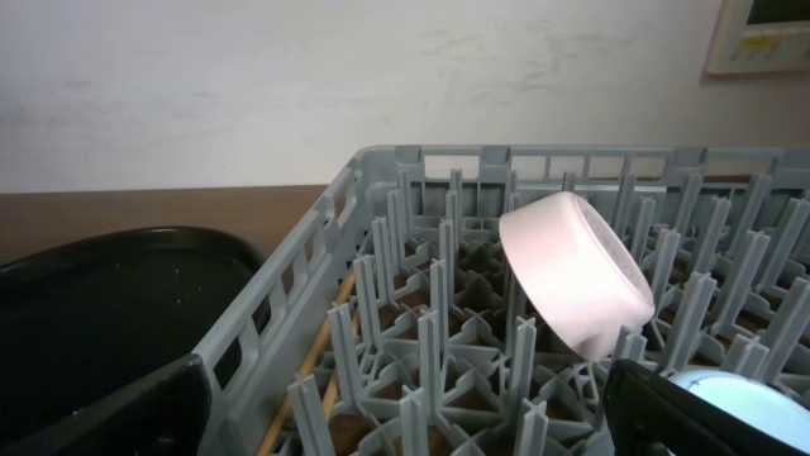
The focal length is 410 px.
**Which way to the chopsticks from the tool tip, left or right?**
To line up with the chopsticks, the gripper must shift left.

**How far laterally do the gripper fingers have to travel to be aligned with the white bowl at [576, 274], in centimeters? Round it.**
Laterally, the white bowl lies away from the gripper tips by 10 centimeters right.

**Fingertips to the dishwasher rack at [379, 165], what's the distance, in centimeters? Round it.**
Distance from the claw tips to the dishwasher rack is estimated at 40 centimeters.

**Measured only along the gripper's pointing direction, how far away from the fingertips is the chopsticks, in centimeters? Round it.**
Projected onto the approach axis, the distance from the fingertips to the chopsticks comes to 17 centimeters.

